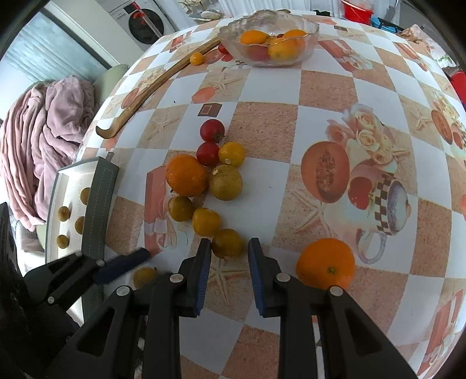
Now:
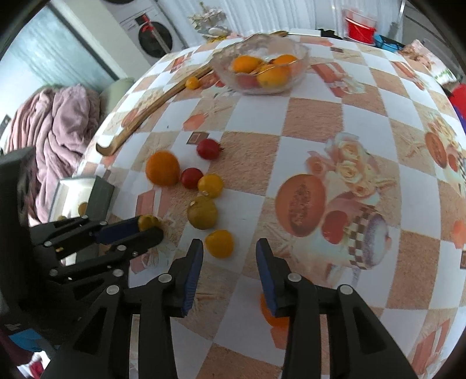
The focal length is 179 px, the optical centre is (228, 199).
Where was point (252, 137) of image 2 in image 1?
[268, 107]
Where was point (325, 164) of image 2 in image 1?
[345, 132]
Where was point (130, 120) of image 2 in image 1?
[131, 100]
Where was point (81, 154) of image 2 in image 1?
[78, 144]
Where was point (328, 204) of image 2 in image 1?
[352, 170]
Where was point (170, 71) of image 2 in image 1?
[170, 51]
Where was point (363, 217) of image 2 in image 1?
[385, 184]
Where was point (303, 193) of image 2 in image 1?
[327, 160]
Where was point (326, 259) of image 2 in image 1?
[355, 225]
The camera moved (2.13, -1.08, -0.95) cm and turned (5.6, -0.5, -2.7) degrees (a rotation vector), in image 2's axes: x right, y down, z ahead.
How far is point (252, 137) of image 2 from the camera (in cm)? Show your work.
In image 1: (268, 107)
Lens distortion: too large to triangulate
Depth by eye ~ 17.6 cm
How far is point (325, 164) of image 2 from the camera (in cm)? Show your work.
In image 1: (345, 132)
Lens distortion: too large to triangulate
Depth by eye ~ 14.0 cm
